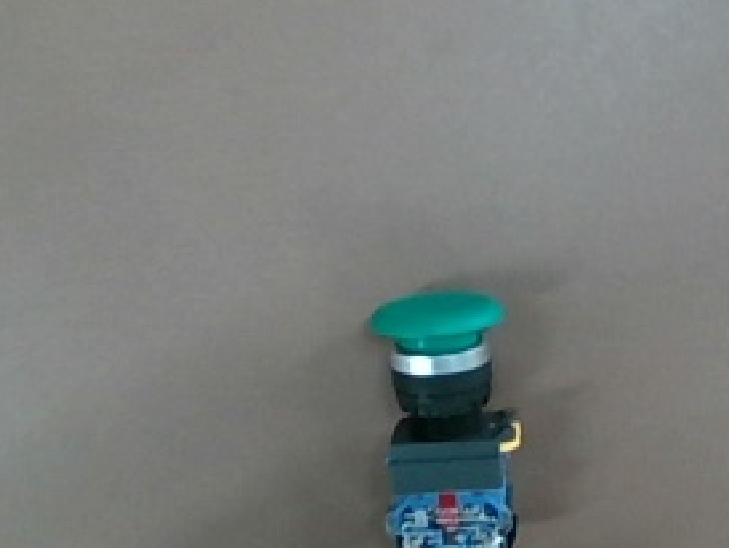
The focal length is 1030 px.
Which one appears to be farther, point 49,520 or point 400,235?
point 49,520

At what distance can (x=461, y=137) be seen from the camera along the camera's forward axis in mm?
309

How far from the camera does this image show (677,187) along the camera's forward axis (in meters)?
0.300

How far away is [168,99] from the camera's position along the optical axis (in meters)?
0.322

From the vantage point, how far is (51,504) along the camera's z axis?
13.59 inches

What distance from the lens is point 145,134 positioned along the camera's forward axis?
1.065 feet

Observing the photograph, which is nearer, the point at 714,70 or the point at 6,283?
the point at 714,70

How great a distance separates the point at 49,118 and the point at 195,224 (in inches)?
2.18

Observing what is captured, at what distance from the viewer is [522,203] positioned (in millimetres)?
309

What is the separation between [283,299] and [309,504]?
0.066m

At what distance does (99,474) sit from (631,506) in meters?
0.168

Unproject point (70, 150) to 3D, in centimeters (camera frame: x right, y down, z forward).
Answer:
(-8.9, -3.8, 32.9)

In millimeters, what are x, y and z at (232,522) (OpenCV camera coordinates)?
(-41, 79, 337)

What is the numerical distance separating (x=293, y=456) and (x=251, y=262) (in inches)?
2.46

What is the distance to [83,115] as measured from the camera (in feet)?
1.072

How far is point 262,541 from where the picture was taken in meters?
0.336

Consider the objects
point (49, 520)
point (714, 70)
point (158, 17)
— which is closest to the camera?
point (714, 70)

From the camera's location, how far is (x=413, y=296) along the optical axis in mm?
311

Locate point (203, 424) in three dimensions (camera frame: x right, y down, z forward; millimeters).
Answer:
(-49, 47, 334)

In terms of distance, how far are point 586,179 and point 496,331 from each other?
0.054 m

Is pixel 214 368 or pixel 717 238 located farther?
pixel 214 368

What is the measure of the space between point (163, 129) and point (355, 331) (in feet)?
0.279

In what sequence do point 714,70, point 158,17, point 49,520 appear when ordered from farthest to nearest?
point 49,520 > point 158,17 > point 714,70
